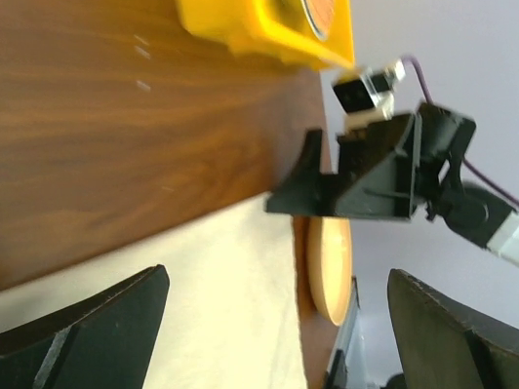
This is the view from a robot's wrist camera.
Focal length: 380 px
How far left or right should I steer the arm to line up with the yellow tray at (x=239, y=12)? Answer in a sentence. Measured left/right from the fingertips, the yellow tray sits 26 mm left.
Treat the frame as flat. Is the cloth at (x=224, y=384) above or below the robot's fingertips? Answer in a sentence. The cloth at (x=224, y=384) appears below the robot's fingertips in the frame.
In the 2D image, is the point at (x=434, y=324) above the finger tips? No.
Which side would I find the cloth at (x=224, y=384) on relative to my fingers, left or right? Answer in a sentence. Relative to my fingers, the cloth is on my left.
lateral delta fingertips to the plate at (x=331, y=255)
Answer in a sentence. Taken left-right from the claw, the plate at (x=331, y=255) is located 60 mm right.
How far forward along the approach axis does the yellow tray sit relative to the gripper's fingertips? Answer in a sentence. Along the tool axis, the yellow tray sits beyond the tool tip by 163 mm.
